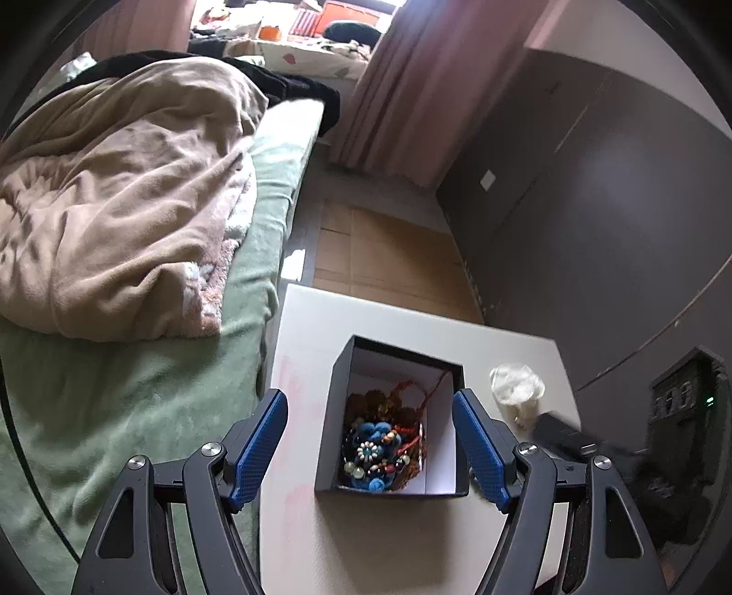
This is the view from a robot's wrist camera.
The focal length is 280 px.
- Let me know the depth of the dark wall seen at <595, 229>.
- 62.0 cm.
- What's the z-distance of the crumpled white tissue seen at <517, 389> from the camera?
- The depth is 30.1 cm.
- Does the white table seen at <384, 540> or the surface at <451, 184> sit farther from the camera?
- The surface at <451, 184> is further away.
